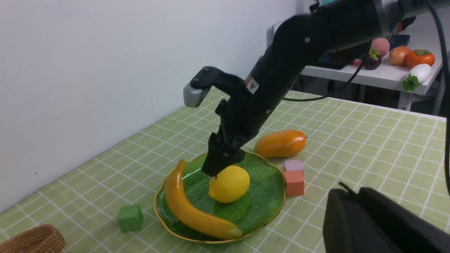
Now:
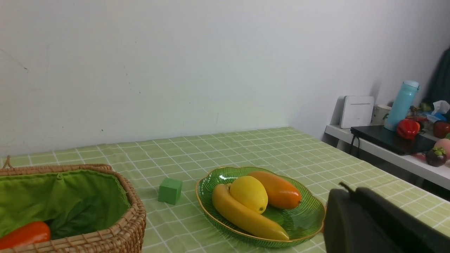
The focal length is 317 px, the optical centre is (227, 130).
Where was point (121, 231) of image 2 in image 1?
out of view
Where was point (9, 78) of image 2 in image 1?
out of view
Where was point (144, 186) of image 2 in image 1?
[103, 221]
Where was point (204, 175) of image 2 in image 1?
[160, 180]
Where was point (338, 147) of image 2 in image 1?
hidden
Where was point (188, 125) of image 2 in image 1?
[126, 126]
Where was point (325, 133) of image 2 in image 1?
hidden
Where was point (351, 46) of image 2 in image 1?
out of view
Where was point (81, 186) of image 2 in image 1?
out of view
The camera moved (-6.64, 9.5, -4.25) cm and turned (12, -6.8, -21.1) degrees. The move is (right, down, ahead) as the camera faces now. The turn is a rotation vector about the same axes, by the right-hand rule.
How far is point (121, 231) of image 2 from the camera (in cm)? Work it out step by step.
Match in image 1: out of view, so can't triangulate
Depth ≈ 33.3 cm
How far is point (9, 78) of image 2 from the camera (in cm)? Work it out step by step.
Match in image 1: out of view, so can't triangulate
Depth ≈ 61.8 cm
